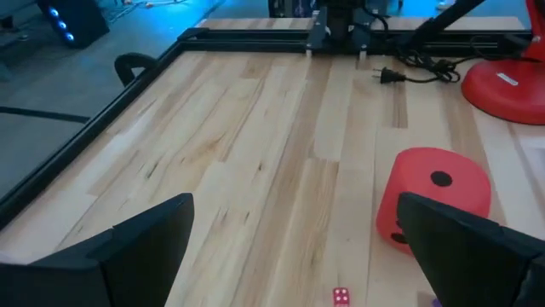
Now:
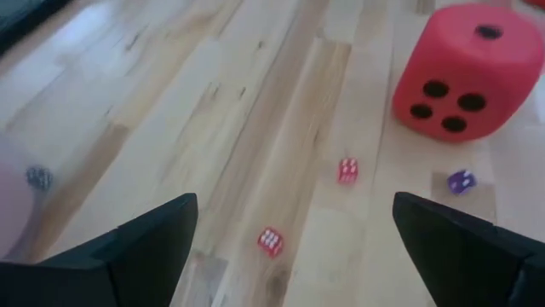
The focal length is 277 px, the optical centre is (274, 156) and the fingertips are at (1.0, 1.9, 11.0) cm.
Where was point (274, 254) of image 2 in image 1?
out of view
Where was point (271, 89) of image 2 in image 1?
[271, 213]
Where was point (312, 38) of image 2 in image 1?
[304, 158]
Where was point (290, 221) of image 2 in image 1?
out of view
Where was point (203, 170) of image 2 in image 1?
[216, 298]
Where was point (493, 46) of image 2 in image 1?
[447, 193]
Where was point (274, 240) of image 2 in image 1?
out of view
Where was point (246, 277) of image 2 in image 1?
out of view
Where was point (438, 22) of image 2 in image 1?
[402, 167]
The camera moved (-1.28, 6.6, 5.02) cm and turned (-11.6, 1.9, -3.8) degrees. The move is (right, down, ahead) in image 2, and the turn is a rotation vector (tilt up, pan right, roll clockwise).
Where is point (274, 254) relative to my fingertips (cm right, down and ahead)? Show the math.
Same point in image 1: out of view, so can't triangulate
Estimated depth ≈ 19.2 cm
Right of the camera = (x − centre x) × depth ÷ focal length = (274 − 274) × 19.2 ÷ 277 = 0.0 cm
Down from the camera = (y − centre y) × depth ÷ focal length = (254 − 156) × 19.2 ÷ 277 = 6.8 cm
From the fingertips = (right, down, depth) − fingertips = (0.0, 6.8, 19.2) − (1.0, 1.9, 11.0) = (-1.0, 4.9, 8.2) cm
Between the fingers? no
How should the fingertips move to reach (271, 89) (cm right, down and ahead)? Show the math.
Same point in image 1: (271, 213)
Lens distortion: small
Corrected for the turn = (271, 213) rotated by (11.6, -1.9, 3.8) degrees = (260, 156)
Disparity in y = 156 − 89 = 67 px
Pixels from centre = 156 − 156 = 0 px
Depth = (focal length × move down − pixels from centre × move ahead) ÷ disparity = (277 × 6.6 − 0 × 5.02) ÷ 67 = (1828.2 − 0) ÷ 67 = 1828.2 ÷ 67 = 27.3 cm
Right of the camera = (x − centre x) × depth ÷ focal length = (271 − 274) × 27.3 ÷ 277 = -0.3 cm
Down from the camera = (y − centre y) × depth ÷ focal length = (89 − 156) × 27.3 ÷ 277 = -6.6 cm
From the fingertips = (right, down, depth) − fingertips = (-0.3, -6.6, 27.3) − (1.0, 1.9, 11.0) = (-1.3, -8.5, 16.3) cm
Between the fingers? no
